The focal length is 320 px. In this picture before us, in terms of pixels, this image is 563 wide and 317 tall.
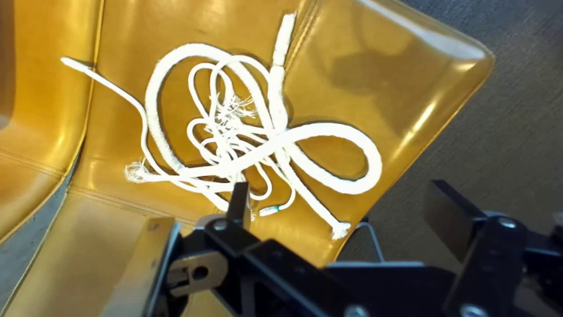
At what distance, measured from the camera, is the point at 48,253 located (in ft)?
1.267

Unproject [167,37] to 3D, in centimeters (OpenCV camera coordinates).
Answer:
(-13.5, -14.5, 38.3)

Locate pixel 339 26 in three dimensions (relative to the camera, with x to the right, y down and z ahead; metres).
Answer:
(0.069, -0.158, 0.382)

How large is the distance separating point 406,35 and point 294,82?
144mm

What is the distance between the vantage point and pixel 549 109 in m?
1.243

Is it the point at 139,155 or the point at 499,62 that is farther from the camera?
the point at 499,62

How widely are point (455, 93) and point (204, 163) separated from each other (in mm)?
347

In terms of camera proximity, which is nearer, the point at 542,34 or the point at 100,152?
the point at 100,152

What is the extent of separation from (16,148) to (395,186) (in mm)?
1310

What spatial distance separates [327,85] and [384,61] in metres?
0.074

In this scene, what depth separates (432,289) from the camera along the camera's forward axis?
87mm

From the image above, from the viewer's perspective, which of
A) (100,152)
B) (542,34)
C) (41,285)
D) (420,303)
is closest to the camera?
(420,303)

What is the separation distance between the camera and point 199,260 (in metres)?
0.103

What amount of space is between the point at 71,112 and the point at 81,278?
0.209 m

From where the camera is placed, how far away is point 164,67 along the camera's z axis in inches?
15.67

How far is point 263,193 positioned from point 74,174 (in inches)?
10.47

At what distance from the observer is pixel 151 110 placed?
1.393ft

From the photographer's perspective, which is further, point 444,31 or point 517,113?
point 517,113

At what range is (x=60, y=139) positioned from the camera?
0.433m

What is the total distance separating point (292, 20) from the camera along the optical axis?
1.249 feet

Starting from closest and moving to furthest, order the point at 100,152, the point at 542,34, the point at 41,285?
the point at 41,285
the point at 100,152
the point at 542,34

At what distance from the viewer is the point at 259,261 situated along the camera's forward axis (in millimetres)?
89

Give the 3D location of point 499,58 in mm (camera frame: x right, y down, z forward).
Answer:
(775, -358, 1147)
